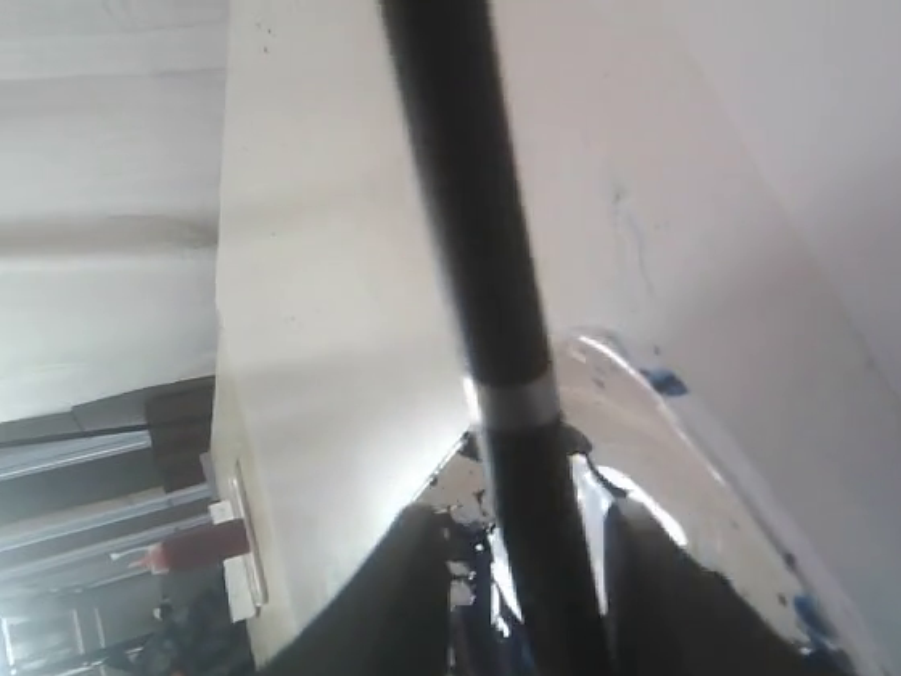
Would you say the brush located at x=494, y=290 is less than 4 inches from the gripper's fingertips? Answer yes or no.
Yes

